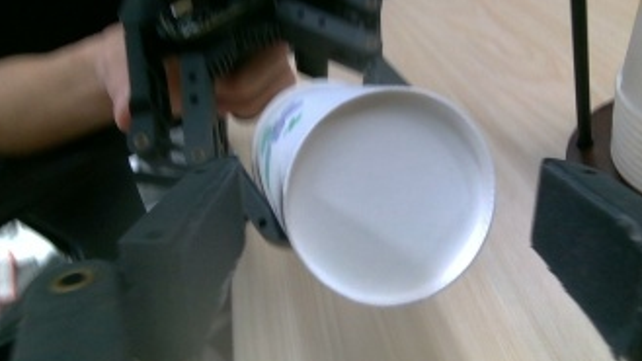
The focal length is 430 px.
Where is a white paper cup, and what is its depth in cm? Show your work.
Pixel: (375, 172)
Endpoints: (373, 86), (373, 305)
Size in the image = 305 − 86 = 219 px
Actual size ≈ 5.2 cm
Depth = focal length × actual size ÷ size in the image = 430 × 5.2 ÷ 219 = 10.2 cm
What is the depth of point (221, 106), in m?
0.222
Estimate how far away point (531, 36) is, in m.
0.332
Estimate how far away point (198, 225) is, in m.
0.071
